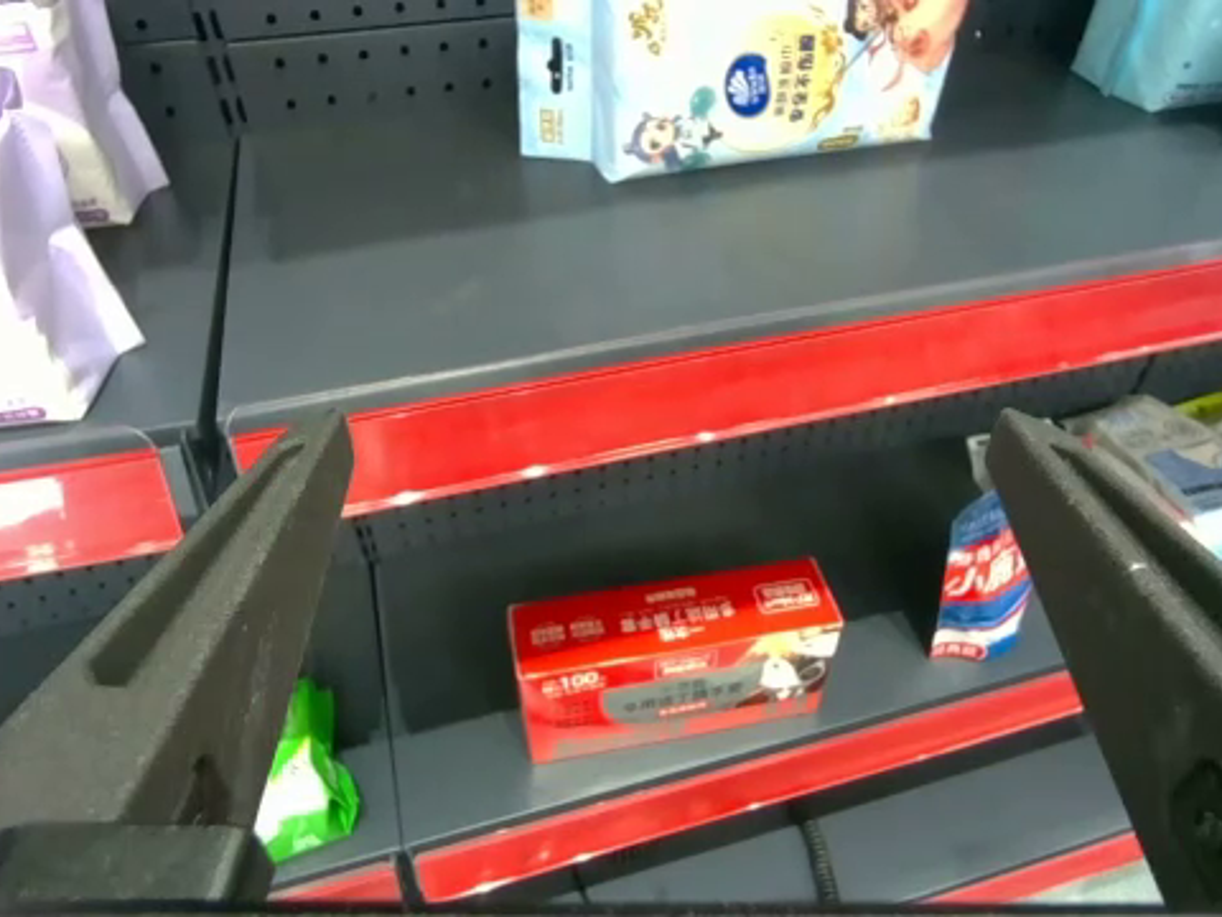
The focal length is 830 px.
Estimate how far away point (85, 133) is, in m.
0.411
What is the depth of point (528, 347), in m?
0.345
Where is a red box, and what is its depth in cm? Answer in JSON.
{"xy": [696, 653], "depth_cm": 59.6}
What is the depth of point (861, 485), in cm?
88.4
